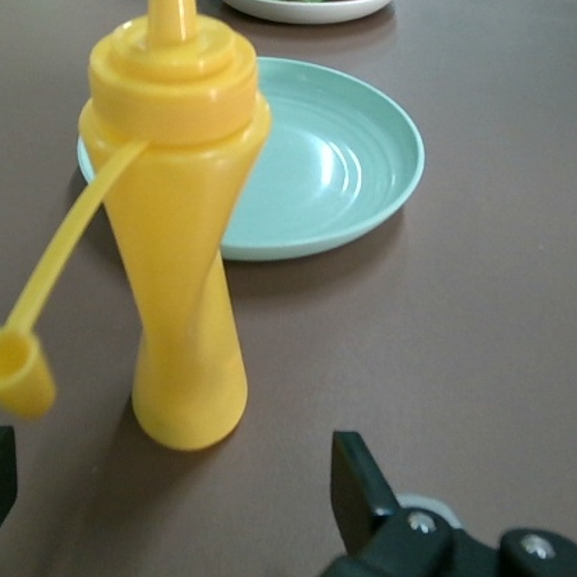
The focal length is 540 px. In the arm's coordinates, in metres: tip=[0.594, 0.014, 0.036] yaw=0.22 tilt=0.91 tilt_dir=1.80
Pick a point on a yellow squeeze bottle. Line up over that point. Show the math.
Yellow squeeze bottle: pixel (177, 103)
Where the gripper would land: (185, 492)
Gap right in the image ≈ 0.006 m
Gap up in the image ≈ 0.020 m
Image right, in the arm's axes = (cos(yaw), sin(yaw)) = (cos(0.22), sin(0.22)) = (0.976, 0.218)
Image up, in the arm's axes = (-sin(yaw), cos(yaw)) = (-0.218, 0.976)
Move = gap right × image right + gap up × image up = 0.006 × (0.976, 0.218) + 0.020 × (-0.218, 0.976) = (0.001, 0.021) m
Goal = tip + move = (0.594, 0.014) + (0.001, 0.021) = (0.595, 0.035) m
Length of the move = √(0.001² + 0.021²) = 0.021 m
Lined up before moving (within 0.02 m)? 0.021 ≥ 0.02, so no
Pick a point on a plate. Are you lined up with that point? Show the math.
Plate: pixel (339, 166)
Where the gripper would land: (185, 492)
Gap right in the image ≈ 0.089 m
Gap up in the image ≈ 0.191 m
Image right, in the arm's axes = (cos(yaw), sin(yaw)) = (cos(0.22), sin(0.22)) = (0.976, 0.218)
Image up, in the arm's axes = (-sin(yaw), cos(yaw)) = (-0.218, 0.976)
Move = gap right × image right + gap up × image up = 0.089 × (0.976, 0.218) + 0.191 × (-0.218, 0.976) = (0.045, 0.206) m
Goal = tip + move = (0.594, 0.014) + (0.045, 0.206) = (0.639, 0.220) m
Length of the move = √(0.045² + 0.206²) = 0.211 m
Lined up (within 0.02 m)? 0.211 ≥ 0.02, so no
